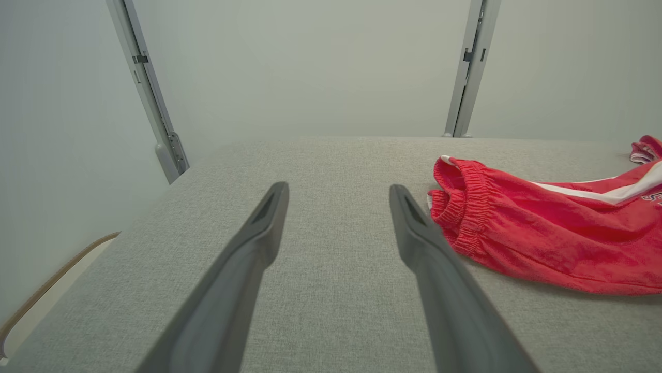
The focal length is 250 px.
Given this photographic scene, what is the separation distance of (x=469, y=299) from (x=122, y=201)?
84.4 cm

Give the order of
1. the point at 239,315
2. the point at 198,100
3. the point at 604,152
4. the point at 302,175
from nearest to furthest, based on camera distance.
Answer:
the point at 239,315 < the point at 302,175 < the point at 604,152 < the point at 198,100

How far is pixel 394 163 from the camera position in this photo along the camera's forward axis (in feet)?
1.298

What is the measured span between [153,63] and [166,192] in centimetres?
65.2

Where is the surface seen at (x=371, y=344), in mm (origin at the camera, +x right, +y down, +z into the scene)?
(31, 127, 190)

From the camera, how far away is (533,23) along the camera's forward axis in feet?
2.198

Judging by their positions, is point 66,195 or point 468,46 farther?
point 468,46

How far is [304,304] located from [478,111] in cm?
83.8

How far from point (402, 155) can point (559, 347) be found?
0.296 metres

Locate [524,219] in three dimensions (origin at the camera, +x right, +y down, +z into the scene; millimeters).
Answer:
(170, 37, 217)

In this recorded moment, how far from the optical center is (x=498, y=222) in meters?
0.220

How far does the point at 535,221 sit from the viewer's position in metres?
0.215

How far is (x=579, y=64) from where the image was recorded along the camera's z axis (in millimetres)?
710

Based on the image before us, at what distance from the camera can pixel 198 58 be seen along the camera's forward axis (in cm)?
78.8

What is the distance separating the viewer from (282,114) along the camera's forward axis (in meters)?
0.866

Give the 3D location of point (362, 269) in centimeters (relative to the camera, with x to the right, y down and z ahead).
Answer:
(3.1, 8.6, 23.8)

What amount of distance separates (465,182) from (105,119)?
0.796m

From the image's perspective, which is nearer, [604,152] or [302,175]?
[302,175]

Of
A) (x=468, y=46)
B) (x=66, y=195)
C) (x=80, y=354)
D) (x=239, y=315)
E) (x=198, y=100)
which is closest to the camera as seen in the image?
(x=239, y=315)

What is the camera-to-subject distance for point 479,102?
79.3cm

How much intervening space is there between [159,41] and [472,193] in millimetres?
960

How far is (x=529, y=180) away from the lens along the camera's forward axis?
34.2 centimetres

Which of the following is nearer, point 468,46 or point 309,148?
point 309,148
